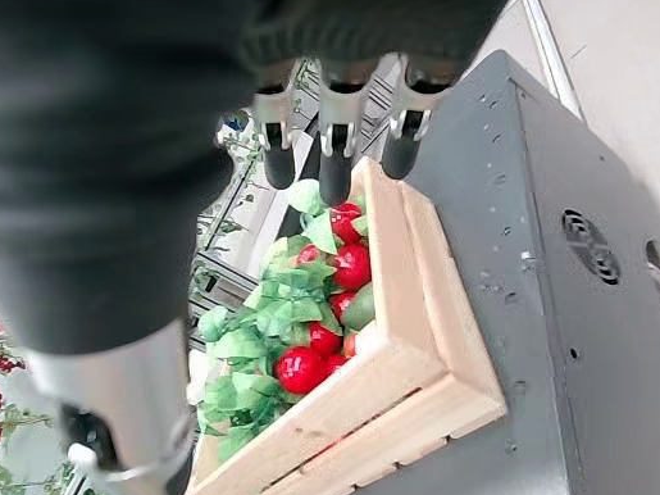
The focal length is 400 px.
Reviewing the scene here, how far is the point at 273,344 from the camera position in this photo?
512 mm

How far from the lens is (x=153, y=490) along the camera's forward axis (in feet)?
0.24

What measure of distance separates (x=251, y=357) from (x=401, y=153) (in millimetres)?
394

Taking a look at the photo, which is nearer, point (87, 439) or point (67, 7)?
point (67, 7)

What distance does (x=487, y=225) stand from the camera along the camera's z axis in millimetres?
498

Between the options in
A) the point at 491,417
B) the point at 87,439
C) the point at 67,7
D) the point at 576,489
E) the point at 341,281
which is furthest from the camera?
the point at 341,281

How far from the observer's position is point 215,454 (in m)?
0.50

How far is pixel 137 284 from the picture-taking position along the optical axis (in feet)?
0.18

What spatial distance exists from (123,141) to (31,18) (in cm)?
1.4

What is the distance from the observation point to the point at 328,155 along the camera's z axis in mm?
185

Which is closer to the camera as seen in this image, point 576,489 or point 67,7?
point 67,7

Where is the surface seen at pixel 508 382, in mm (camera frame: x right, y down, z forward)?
(150, 116, 360)

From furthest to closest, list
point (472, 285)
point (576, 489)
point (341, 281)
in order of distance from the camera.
point (341, 281) > point (472, 285) > point (576, 489)

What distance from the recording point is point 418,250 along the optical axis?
0.45 m

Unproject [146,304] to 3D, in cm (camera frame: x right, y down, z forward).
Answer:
(-2.8, 0.9, 5.9)

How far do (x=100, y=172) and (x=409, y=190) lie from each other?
1.722ft

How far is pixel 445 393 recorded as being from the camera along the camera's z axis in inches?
13.14

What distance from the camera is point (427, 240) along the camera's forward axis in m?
0.48

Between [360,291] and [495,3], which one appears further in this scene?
[360,291]

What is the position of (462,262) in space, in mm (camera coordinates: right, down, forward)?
(151, 18, 490)

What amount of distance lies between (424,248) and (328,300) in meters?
0.14

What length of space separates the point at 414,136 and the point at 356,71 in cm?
4.2

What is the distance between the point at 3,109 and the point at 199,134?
23 mm
